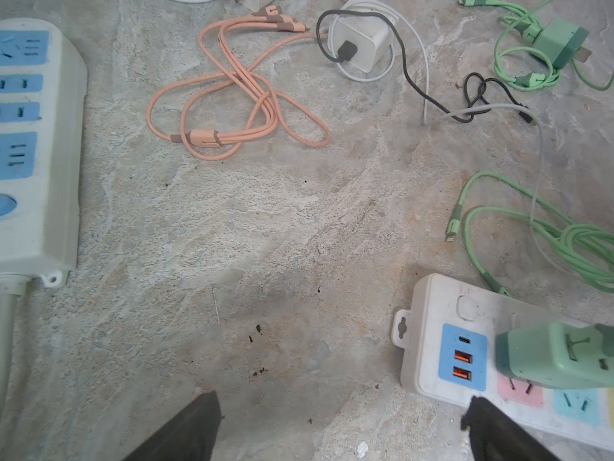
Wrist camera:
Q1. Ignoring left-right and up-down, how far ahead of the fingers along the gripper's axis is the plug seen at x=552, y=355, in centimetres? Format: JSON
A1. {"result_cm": 4.0}

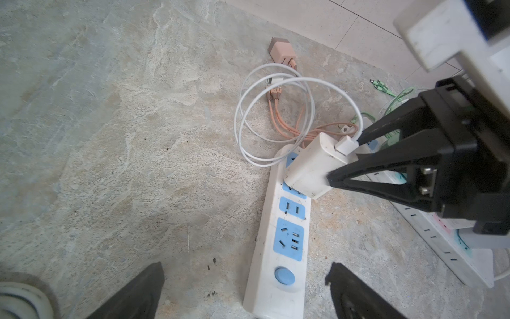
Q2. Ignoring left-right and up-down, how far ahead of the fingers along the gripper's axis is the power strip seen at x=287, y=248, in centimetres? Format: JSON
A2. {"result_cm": 6.9}

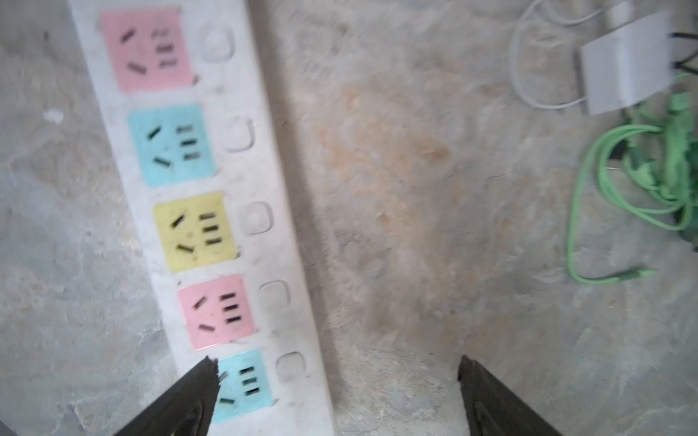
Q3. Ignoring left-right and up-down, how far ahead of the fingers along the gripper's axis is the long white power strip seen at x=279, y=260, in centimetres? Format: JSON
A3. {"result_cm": 5.6}

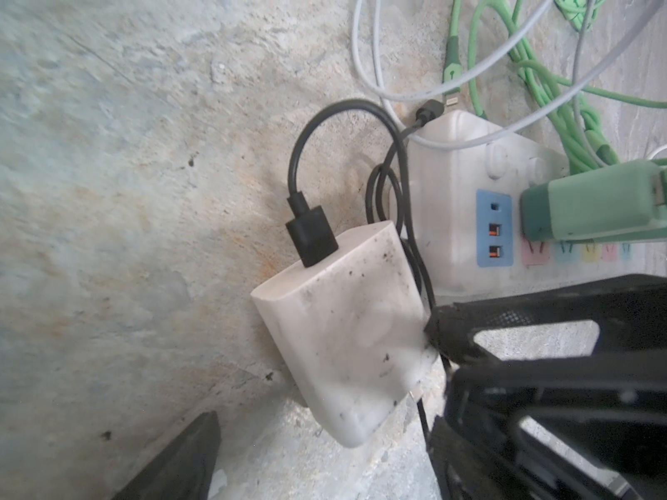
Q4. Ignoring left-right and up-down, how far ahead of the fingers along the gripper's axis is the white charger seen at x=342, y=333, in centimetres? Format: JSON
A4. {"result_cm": 0.9}

